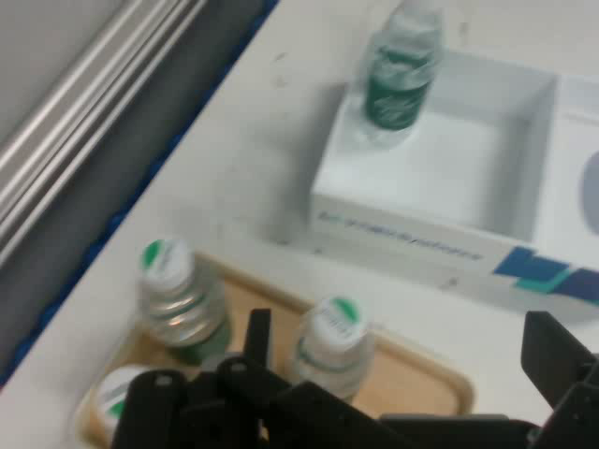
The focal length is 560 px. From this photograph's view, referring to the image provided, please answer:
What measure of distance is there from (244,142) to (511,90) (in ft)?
0.938

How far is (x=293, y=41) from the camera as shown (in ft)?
2.183

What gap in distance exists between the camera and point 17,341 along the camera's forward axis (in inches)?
23.95

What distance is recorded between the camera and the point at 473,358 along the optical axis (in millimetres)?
512

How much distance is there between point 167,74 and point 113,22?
106 mm

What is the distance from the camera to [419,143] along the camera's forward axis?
23.89 inches

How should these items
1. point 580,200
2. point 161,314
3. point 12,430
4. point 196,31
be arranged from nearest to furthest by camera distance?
point 161,314, point 12,430, point 580,200, point 196,31

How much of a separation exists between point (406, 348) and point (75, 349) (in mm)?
297

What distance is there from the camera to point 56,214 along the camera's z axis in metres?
0.605

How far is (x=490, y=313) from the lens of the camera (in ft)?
1.738

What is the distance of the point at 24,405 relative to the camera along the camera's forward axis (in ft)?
1.610

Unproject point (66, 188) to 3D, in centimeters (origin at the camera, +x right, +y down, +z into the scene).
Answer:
(-24.5, -3.7, 60.1)

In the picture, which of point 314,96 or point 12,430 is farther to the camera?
point 314,96

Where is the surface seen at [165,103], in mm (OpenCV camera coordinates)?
(-179, -161, 756)

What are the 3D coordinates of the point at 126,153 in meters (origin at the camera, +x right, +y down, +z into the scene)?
(-0.214, -0.087, 0.702)

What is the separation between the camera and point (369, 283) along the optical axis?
541 millimetres

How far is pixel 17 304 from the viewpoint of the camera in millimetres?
589

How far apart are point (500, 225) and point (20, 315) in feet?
1.650

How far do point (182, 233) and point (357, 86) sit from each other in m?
0.246

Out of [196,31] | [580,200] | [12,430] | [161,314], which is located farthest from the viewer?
[196,31]

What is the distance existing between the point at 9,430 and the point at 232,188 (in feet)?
0.962

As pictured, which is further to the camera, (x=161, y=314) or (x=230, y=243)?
(x=230, y=243)

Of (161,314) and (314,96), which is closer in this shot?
(161,314)
